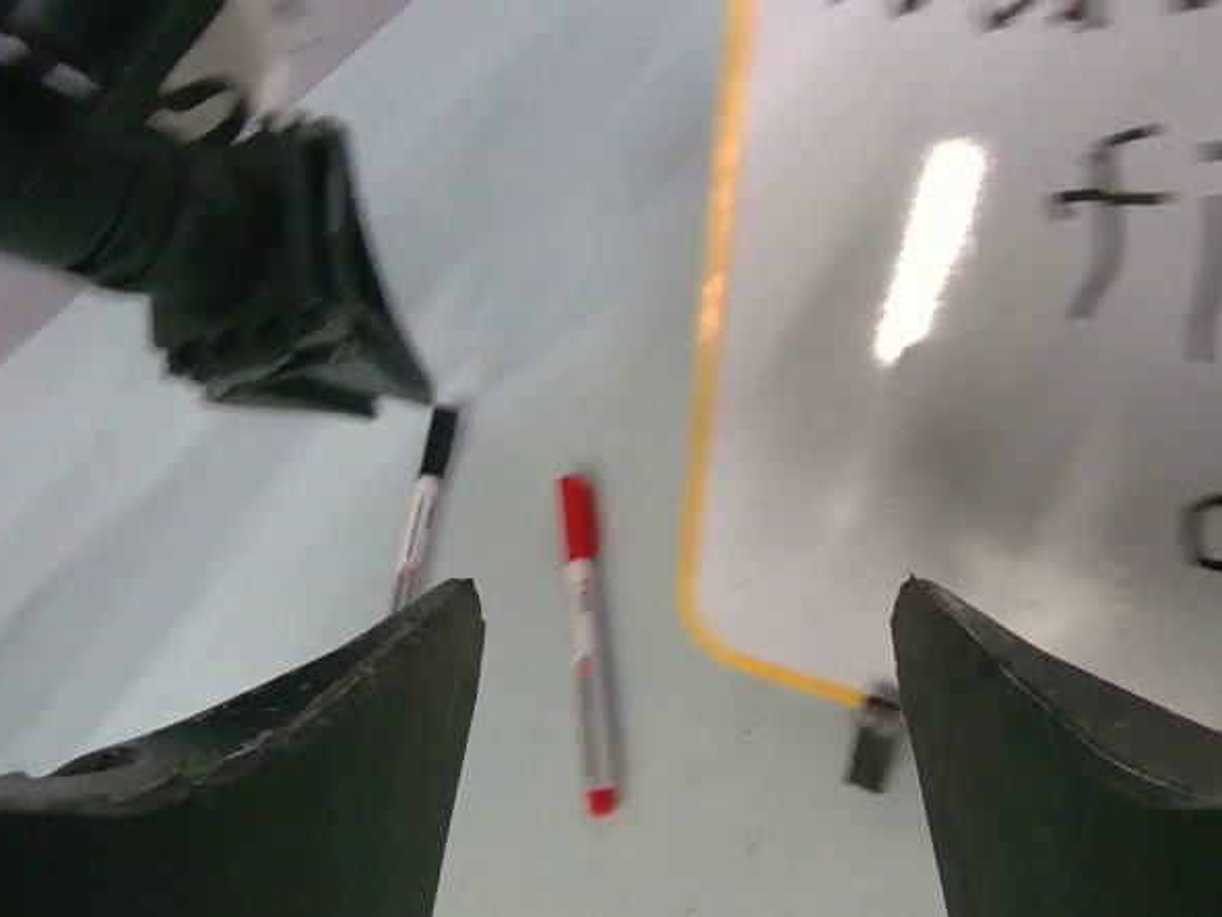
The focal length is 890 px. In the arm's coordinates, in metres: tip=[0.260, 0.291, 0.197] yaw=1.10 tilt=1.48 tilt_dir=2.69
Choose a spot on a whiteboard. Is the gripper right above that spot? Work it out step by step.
Whiteboard: pixel (1132, 362)
Going straight down, the gripper lands at: (826, 844)
Gap right in the image ≈ 0.103 m
Gap up in the image ≈ 0.089 m
Image right, in the arm's axes = (cos(yaw), sin(yaw)) = (cos(1.10), sin(1.10)) = (0.454, 0.891)
Image up, in the arm's axes = (-sin(yaw), cos(yaw)) = (-0.891, 0.454)
Move = gap right × image right + gap up × image up = 0.103 × (0.454, 0.891) + 0.089 × (-0.891, 0.454) = (-0.033, 0.132) m
Target = tip + move = (0.260, 0.291) + (-0.033, 0.132) = (0.227, 0.423) m
Length of the move = √((-0.033)² + 0.132²) = 0.136 m
Lined up (within 0.02 m)? 0.136 ≥ 0.02, so no
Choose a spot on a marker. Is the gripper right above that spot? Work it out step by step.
Marker: pixel (572, 486)
Going straight down, the gripper lands at: (826, 844)
Gap right in the image ≈ -0.095 m
Gap up in the image ≈ 0.148 m
Image right, in the arm's axes = (cos(yaw), sin(yaw)) = (cos(1.10), sin(1.10)) = (0.454, 0.891)
Image up, in the arm's axes = (-sin(yaw), cos(yaw)) = (-0.891, 0.454)
Move = gap right × image right + gap up × image up = -0.095 × (0.454, 0.891) + 0.148 × (-0.891, 0.454) = (-0.175, -0.017) m
Target = tip + move = (0.260, 0.291) + (-0.175, -0.017) = (0.085, 0.274) m
Length of the move = √((-0.175)² + (-0.017)²) = 0.176 m
Lined up (within 0.02 m)? 0.176 ≥ 0.02, so no
